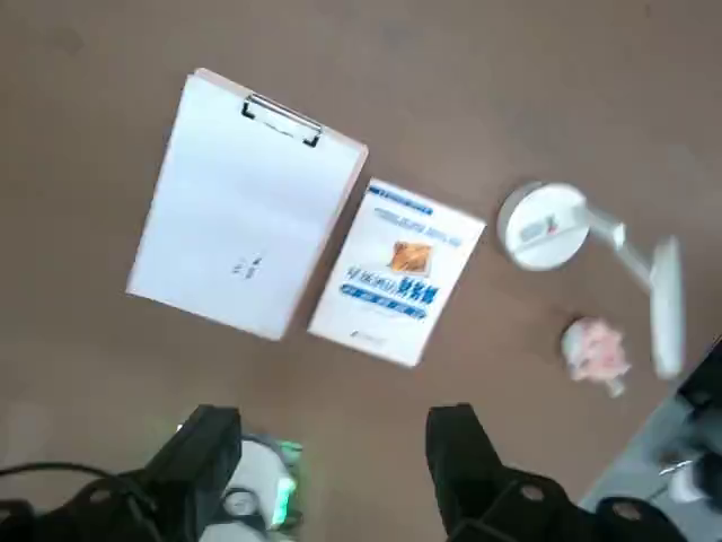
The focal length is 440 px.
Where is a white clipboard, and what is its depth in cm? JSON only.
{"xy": [256, 180], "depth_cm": 55.2}
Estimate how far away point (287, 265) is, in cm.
60.4
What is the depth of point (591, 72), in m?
0.544
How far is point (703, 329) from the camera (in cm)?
72.7
